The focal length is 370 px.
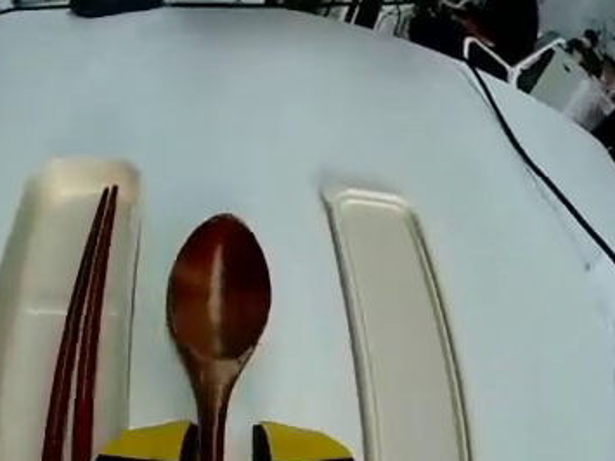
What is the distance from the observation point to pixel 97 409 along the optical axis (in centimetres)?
10.0

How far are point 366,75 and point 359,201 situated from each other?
16.9cm

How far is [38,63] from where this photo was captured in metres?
0.204

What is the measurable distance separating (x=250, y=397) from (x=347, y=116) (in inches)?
7.94

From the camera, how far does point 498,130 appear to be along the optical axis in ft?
1.168

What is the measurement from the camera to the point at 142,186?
16.4 cm

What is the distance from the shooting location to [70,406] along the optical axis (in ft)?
0.317

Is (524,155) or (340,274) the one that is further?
(524,155)

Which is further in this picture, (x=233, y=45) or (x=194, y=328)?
(x=233, y=45)

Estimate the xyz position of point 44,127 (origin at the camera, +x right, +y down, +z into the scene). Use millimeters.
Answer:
(-150, -65, 168)

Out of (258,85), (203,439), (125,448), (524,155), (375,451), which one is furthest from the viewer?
(524,155)

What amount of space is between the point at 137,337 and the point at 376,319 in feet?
0.341

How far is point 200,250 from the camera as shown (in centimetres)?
13.6

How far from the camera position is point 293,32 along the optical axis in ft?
1.086

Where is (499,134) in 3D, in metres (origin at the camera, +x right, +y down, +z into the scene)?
(0.215, -0.106, 0.352)

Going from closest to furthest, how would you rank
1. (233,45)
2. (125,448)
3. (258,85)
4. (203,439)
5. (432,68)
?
(125,448), (203,439), (258,85), (233,45), (432,68)

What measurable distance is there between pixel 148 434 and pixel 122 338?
0.051 m

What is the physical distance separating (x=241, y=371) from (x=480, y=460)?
0.127 m

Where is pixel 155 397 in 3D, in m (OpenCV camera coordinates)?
(-0.052, 0.060, 0.112)

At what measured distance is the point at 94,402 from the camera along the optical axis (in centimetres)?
10.1

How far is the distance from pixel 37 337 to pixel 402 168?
22.8cm

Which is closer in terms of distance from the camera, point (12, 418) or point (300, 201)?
point (12, 418)

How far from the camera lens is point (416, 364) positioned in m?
0.156
